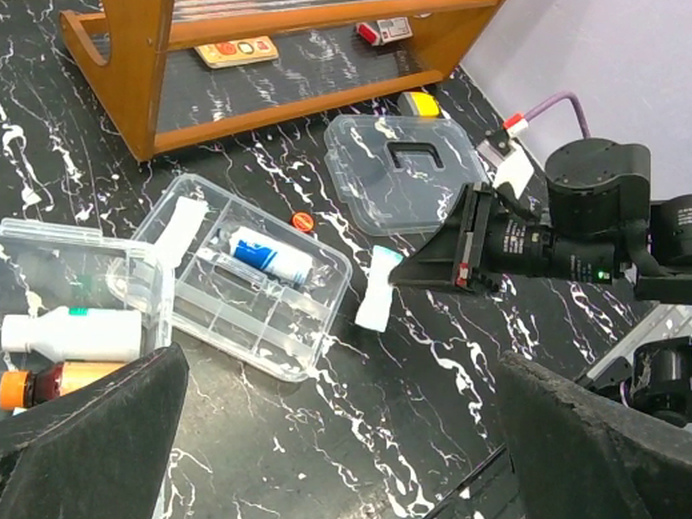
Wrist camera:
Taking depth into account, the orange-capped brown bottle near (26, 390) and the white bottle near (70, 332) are two inches apart.
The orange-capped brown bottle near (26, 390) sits fifteen inches from the camera.
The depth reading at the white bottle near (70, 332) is sixteen inches.
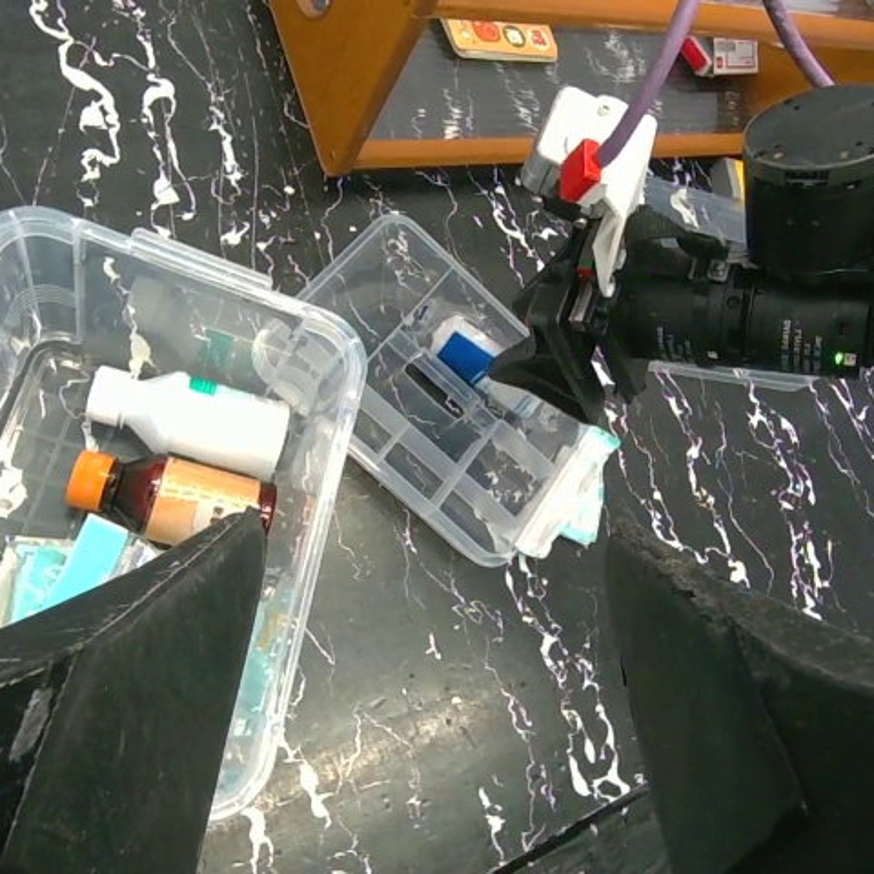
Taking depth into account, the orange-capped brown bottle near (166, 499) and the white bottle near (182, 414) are two inches apart.
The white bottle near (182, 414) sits fourteen inches from the camera.
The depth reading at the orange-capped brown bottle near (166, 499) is fourteen inches.
